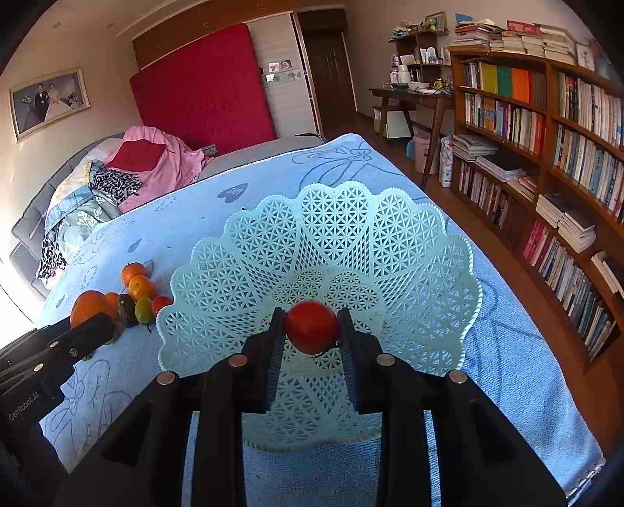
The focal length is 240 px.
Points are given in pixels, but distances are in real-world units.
point-to-point distance the spot at column 447, row 73–the spot at column 493, row 282 - 218.9 centimetres
dist the spot at column 447, row 167 to the spot at column 431, row 210 - 178.0 centimetres
depth reading for the spot at column 377, row 192 - 31.7 centimetres
